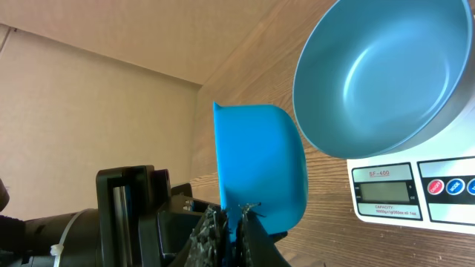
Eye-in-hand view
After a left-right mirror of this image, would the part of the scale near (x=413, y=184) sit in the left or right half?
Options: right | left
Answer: left
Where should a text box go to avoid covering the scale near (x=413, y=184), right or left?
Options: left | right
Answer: left
